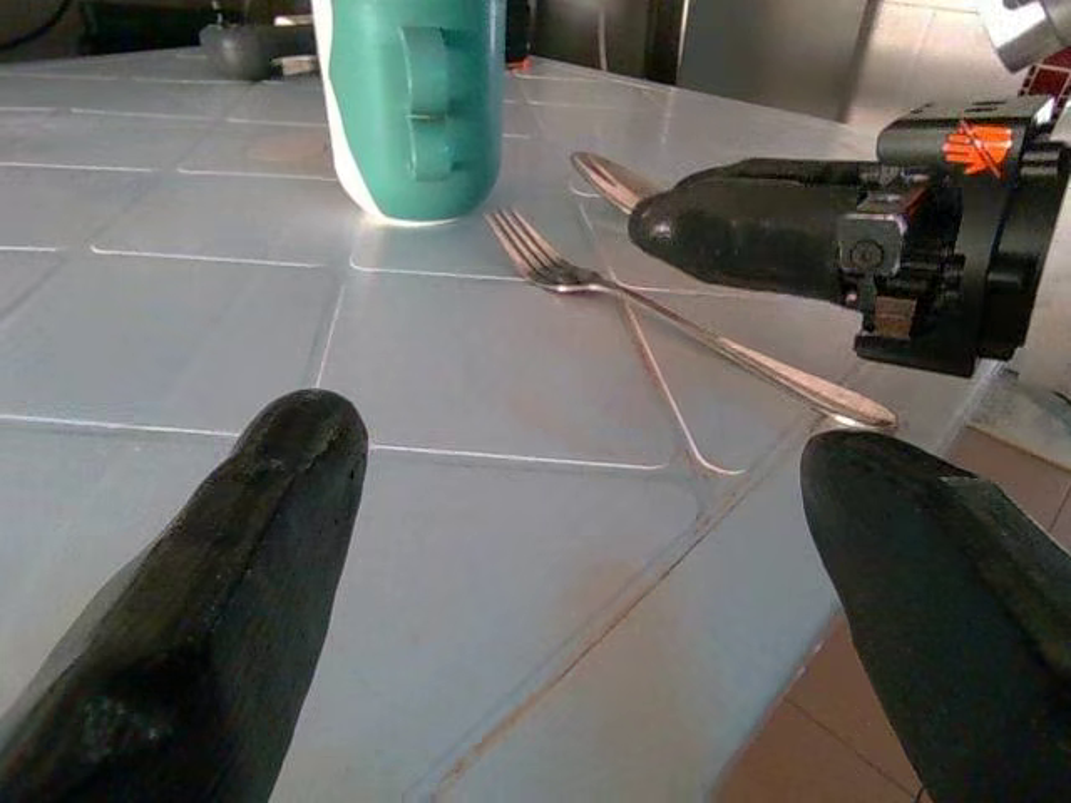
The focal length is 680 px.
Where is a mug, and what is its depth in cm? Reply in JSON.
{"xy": [410, 67], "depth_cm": 25.5}
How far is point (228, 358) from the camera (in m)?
0.22
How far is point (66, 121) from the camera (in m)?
0.46
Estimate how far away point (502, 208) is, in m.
0.34
